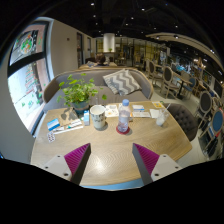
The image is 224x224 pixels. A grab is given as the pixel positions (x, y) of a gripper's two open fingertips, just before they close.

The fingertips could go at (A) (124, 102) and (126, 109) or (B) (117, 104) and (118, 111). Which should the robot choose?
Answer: A

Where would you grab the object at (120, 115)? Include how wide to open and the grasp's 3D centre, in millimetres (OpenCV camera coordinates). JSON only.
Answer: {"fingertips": [[119, 105], [130, 106]], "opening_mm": 55, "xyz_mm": [64, -29, 439]}

